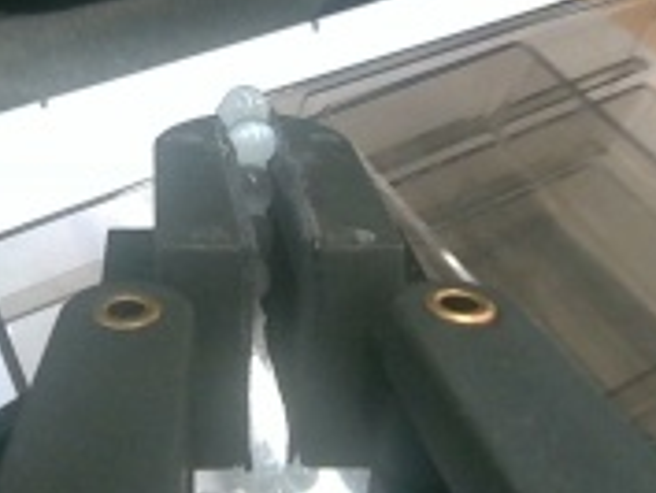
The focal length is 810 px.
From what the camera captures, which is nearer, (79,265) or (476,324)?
(476,324)

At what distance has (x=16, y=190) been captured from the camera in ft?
0.882

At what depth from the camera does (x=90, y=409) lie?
0.063m

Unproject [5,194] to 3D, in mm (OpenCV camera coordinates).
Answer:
(-113, -18, 267)

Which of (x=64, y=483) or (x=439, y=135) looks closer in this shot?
(x=64, y=483)

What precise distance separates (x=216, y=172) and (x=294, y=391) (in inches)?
1.12

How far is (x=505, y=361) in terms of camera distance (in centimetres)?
7.3

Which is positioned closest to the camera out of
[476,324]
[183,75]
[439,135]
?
[476,324]

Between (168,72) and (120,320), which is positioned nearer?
(120,320)

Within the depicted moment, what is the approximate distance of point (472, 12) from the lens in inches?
14.87

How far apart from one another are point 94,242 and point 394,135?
0.078 meters

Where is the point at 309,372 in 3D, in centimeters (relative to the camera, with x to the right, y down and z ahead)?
(-0.2, 1.3, 8.7)

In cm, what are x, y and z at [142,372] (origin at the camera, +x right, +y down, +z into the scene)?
(-1.6, 1.1, 6.8)

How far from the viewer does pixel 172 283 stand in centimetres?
8.2

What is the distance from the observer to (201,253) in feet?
0.269

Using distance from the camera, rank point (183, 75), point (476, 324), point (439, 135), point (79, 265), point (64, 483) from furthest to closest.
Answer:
point (183, 75)
point (439, 135)
point (79, 265)
point (476, 324)
point (64, 483)

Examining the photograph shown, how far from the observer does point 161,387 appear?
0.066 meters

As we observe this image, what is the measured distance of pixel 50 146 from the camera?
11.23 inches

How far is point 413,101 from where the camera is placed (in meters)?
0.190

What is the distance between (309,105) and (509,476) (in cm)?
12.0

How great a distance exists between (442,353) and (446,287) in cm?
1.2

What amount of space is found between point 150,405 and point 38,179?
0.758ft
